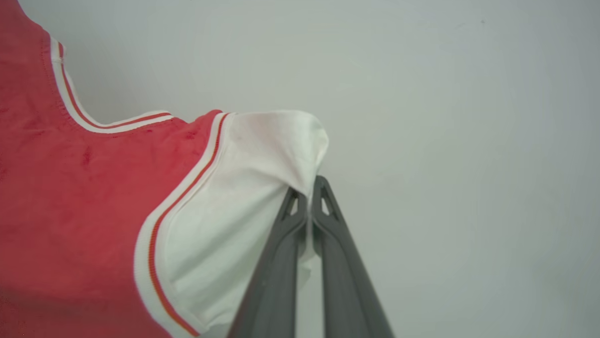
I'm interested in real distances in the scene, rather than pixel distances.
Prompt: Now find how far the spot at pixel (x=525, y=78) is from the spot at pixel (x=506, y=59).
Response: 3.5 centimeters

Prompt: distance camera the spot at pixel (x=557, y=115)
Response: 29.2 centimeters

Prompt: Along the viewing direction, how far away is the spot at pixel (x=518, y=139)?
Response: 30.4 centimeters

Prompt: Check whether the distance from the camera to the spot at pixel (x=548, y=30) exceeds 60 centimeters. Return a boolean.
Response: false

Prompt: What's the range from the camera to the spot at pixel (x=525, y=78)?
Response: 28.7 centimeters

Prompt: Is the spot at pixel (x=489, y=45) less than 20 centimeters away from where the picture was taken? Return a boolean.
Response: false

